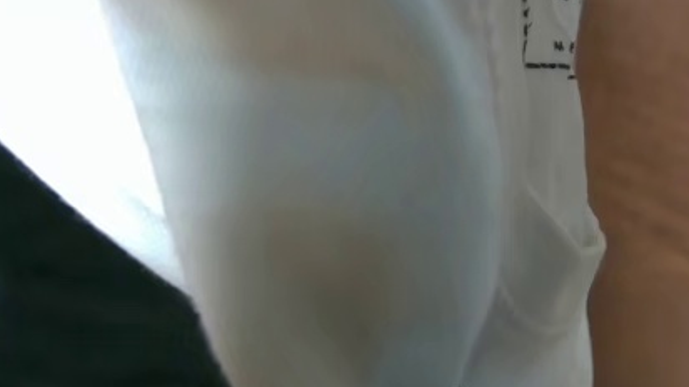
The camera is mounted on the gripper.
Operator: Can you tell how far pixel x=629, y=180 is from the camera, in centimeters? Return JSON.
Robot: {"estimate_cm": 24.9}
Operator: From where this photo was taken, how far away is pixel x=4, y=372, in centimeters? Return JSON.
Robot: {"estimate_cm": 23.8}
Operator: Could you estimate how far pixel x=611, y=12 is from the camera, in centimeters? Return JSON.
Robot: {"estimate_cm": 25.7}
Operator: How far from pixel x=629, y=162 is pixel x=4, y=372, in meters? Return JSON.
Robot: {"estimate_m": 0.294}
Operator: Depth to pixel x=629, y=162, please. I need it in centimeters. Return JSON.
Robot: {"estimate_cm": 25.0}
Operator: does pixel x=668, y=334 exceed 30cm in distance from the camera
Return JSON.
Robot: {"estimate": false}
